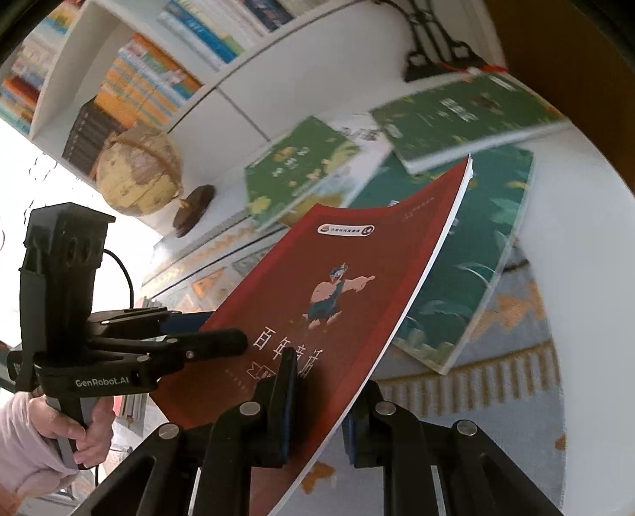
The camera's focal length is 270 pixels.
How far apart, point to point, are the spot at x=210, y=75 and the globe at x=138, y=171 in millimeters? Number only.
231
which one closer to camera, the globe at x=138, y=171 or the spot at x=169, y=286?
globe at x=138, y=171
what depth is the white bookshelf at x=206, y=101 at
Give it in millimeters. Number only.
444
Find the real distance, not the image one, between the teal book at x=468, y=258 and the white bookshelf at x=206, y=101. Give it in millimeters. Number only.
537
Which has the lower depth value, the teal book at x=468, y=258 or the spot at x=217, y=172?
teal book at x=468, y=258
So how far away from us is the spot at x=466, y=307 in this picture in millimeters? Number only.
160
